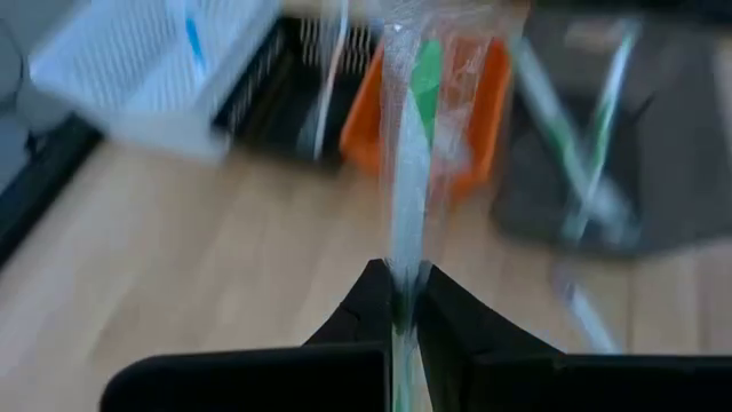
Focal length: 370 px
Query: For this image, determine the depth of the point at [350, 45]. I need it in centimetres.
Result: 35.3 centimetres.
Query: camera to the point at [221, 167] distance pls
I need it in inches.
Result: 13.5 inches.
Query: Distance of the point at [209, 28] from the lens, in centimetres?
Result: 41.7 centimetres.
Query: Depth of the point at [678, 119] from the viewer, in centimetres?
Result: 29.4 centimetres.
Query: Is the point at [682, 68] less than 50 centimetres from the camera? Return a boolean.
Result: True
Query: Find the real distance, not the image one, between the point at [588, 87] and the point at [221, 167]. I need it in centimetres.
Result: 34.7 centimetres.
